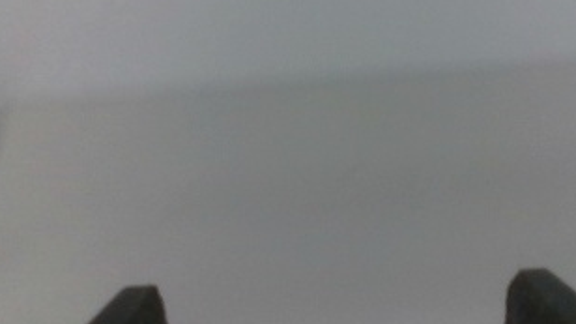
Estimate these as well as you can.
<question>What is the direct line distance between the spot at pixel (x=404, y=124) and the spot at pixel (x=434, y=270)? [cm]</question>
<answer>15.2</answer>
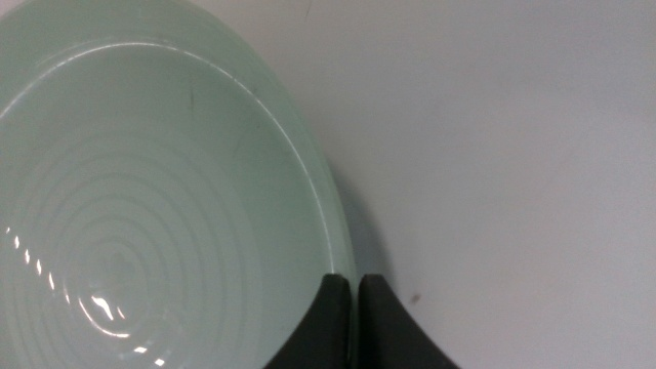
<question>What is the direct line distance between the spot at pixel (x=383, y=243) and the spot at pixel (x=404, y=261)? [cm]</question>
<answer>1.2</answer>
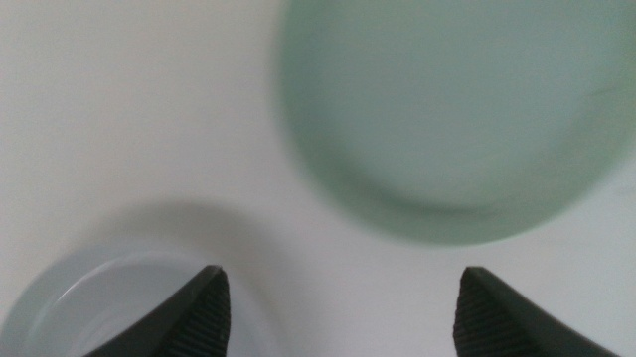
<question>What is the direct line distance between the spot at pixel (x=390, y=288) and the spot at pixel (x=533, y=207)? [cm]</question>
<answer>8.6</answer>
